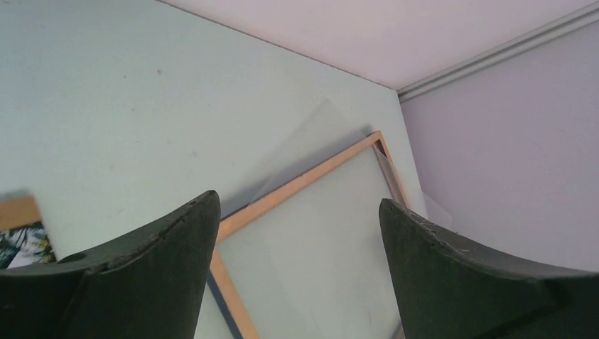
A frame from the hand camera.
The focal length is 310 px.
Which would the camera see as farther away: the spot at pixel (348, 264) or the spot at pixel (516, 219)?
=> spot at pixel (516, 219)
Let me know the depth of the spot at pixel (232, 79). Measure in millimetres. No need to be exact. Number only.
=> 380
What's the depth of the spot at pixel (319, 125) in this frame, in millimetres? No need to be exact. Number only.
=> 490
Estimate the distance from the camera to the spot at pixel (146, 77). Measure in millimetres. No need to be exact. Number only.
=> 300
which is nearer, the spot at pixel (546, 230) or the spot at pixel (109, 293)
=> spot at pixel (109, 293)
